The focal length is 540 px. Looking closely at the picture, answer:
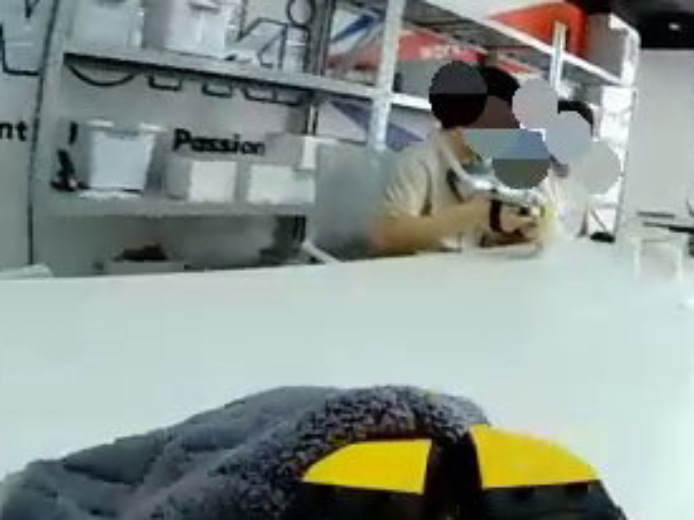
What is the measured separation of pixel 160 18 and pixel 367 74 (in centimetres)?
137.8

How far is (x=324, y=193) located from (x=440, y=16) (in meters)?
1.510

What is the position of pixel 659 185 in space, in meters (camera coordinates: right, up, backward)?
(3.131, 0.703, -4.686)

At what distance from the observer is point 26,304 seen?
2.270ft

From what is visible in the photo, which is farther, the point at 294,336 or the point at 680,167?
the point at 680,167

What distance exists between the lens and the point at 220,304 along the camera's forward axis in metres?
0.834

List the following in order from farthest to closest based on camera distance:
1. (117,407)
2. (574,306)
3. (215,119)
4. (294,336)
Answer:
(215,119) → (574,306) → (294,336) → (117,407)

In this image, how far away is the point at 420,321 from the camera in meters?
0.831

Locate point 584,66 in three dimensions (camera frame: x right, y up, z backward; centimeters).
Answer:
(168.4, 139.0, -339.9)

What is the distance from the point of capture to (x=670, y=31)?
168.79 inches

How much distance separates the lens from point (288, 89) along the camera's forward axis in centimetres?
263.9

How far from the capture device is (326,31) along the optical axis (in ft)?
8.913

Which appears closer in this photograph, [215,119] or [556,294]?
[556,294]

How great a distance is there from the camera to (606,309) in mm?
932

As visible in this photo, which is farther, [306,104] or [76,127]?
[306,104]

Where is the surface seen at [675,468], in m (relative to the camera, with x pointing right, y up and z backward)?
(0.287, -0.207, -0.401)

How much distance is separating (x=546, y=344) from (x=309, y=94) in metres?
2.334

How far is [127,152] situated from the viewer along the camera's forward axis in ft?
6.685

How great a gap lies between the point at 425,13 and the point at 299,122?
91.9cm

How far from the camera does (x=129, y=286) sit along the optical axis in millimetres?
859

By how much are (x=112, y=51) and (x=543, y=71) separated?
10.153ft

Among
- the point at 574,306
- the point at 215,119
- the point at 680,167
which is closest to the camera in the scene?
the point at 574,306

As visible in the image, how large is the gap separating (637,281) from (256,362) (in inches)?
37.88
